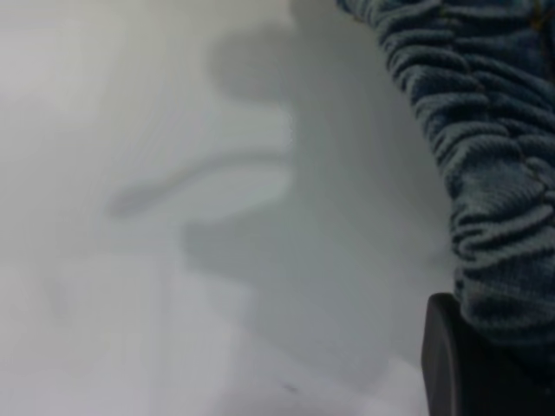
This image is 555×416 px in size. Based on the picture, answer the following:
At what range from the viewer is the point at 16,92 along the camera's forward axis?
0.199 metres

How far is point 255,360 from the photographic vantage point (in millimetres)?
216

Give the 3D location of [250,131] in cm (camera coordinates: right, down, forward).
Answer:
(-1.3, -3.2, 20.4)

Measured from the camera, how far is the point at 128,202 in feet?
0.679

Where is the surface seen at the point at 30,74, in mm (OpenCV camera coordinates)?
(-94, -52, 200)

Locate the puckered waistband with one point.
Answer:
[486,173]

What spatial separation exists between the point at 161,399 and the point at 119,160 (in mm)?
97

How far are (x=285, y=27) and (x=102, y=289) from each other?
124mm

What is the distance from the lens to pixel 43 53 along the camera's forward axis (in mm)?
200

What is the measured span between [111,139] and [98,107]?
1.3 centimetres

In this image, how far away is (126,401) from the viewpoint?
21.7 centimetres

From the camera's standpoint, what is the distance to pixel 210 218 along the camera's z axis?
208mm

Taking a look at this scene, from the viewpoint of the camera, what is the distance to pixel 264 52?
0.202 m

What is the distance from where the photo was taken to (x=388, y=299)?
0.706 ft

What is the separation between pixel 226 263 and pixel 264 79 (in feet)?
0.240
